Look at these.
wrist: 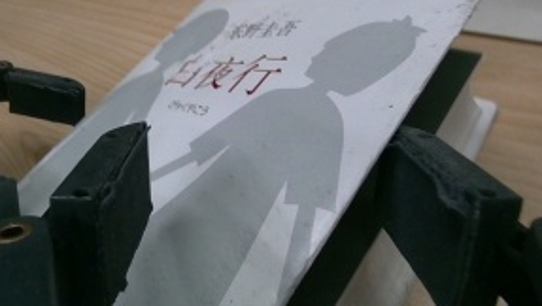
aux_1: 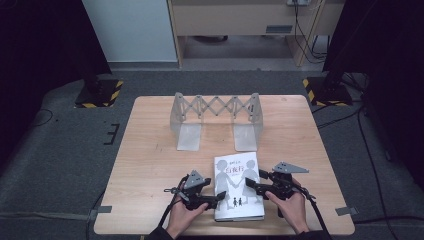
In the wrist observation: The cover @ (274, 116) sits 11.0 cm from the camera.
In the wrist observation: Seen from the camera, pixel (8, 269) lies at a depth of 5.2 cm.
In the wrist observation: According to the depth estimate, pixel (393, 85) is 9.6 cm from the camera.
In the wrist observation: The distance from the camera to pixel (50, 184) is 15.8 cm.
